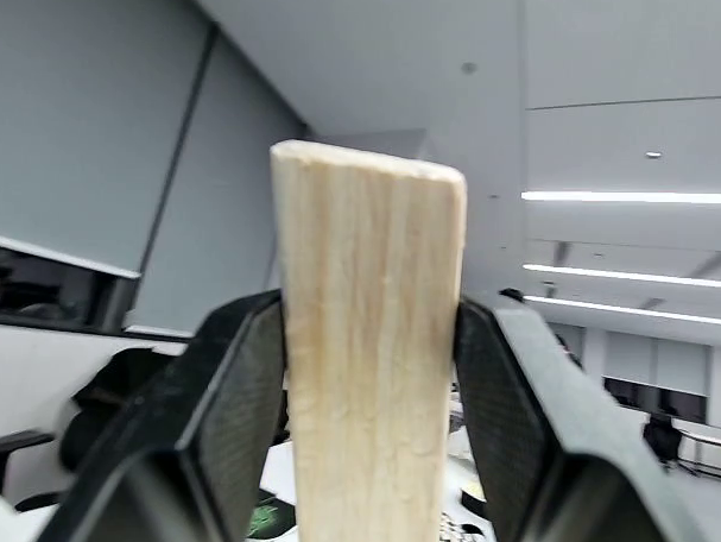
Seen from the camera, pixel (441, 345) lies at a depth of 8.8 cm.
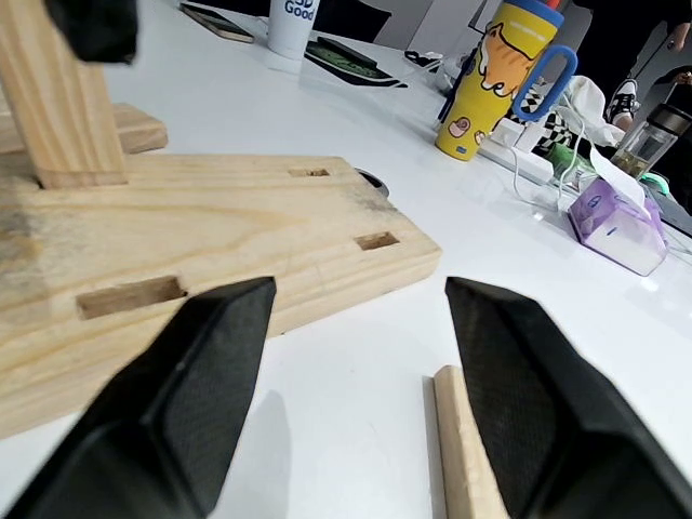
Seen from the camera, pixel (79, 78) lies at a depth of 13.5 cm.
